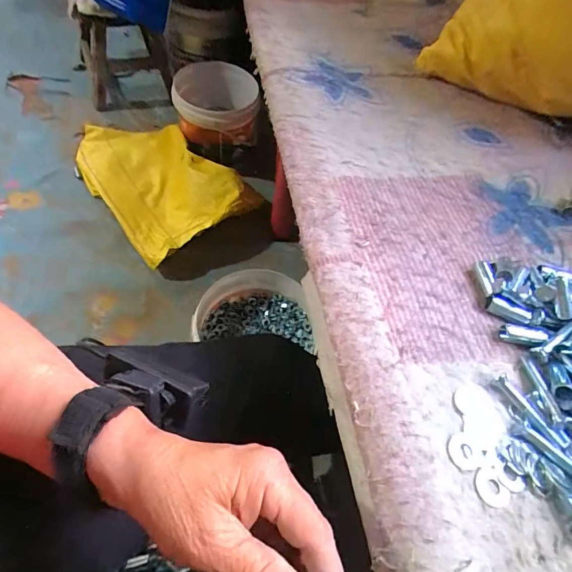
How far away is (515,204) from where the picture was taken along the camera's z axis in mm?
406

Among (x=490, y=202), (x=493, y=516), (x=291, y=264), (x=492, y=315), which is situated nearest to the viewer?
(x=493, y=516)

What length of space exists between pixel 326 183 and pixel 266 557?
0.306 m

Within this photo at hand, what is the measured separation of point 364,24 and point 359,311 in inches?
19.60

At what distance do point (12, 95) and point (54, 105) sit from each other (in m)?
0.123

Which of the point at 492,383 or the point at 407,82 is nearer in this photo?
the point at 492,383

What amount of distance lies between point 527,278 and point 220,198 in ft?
2.181

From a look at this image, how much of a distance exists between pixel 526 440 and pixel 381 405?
0.102 m

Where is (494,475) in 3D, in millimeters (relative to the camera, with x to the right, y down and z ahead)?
(134, 123, 261)

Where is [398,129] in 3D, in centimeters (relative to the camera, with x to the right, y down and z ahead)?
(12.5, -17.4, 45.2)

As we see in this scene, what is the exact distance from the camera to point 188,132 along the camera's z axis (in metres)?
0.997

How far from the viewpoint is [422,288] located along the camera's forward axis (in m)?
0.334

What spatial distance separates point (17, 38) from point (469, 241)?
4.659 feet

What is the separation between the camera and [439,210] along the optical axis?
1.295ft

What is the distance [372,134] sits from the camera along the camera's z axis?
43.9 cm

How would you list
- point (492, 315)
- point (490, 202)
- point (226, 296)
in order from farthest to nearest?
point (226, 296)
point (490, 202)
point (492, 315)

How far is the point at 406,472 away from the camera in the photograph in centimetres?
24.9

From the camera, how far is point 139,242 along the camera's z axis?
34.38 inches

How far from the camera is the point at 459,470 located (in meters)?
0.259

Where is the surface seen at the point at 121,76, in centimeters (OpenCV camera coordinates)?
(-47.4, -60.5, 116.8)

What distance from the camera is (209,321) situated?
0.708 metres

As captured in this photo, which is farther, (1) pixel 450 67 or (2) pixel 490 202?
(1) pixel 450 67
